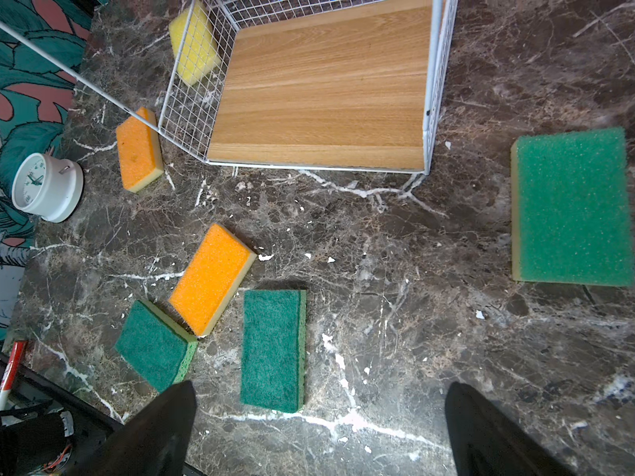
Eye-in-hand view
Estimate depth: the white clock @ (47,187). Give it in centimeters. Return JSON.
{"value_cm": 46.0}

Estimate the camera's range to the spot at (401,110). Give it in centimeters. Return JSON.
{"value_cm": 28.9}

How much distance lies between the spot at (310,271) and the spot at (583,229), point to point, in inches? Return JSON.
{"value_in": 9.5}

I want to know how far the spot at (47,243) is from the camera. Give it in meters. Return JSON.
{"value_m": 0.519}

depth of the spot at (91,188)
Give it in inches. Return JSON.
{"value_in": 19.6}

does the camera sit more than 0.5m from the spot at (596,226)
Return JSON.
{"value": false}

